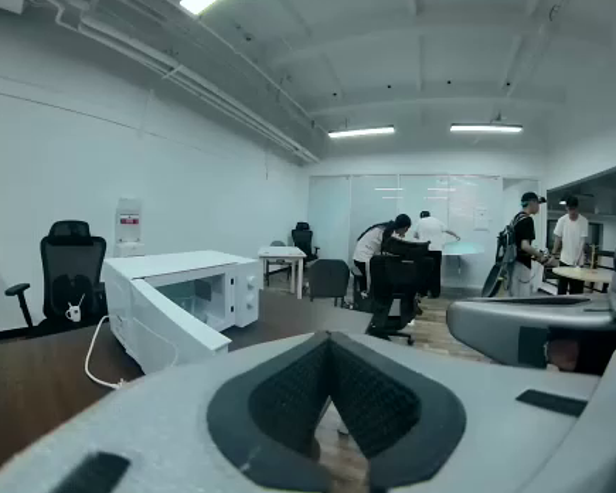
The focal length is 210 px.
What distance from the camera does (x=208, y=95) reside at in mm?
2194

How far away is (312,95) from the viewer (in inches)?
140.74

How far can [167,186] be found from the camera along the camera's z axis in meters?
2.37

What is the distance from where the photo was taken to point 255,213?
383.7 cm

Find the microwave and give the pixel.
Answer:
[177,295]

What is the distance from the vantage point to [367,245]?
2284mm

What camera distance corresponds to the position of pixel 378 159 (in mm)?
4304

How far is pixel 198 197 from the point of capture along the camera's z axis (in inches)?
109.67

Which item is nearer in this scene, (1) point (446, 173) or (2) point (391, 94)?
(2) point (391, 94)

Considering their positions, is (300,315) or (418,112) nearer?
(300,315)

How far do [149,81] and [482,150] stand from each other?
5.71 meters

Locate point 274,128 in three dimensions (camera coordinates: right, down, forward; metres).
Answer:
(-0.580, -1.919, 3.189)

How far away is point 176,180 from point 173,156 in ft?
1.01

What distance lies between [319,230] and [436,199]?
2688 mm

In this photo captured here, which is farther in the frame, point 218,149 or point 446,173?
point 446,173

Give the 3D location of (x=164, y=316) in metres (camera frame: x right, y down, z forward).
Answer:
(-0.226, 0.113, 0.305)

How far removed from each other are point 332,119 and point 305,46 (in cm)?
206.8

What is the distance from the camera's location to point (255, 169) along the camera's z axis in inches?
146.44
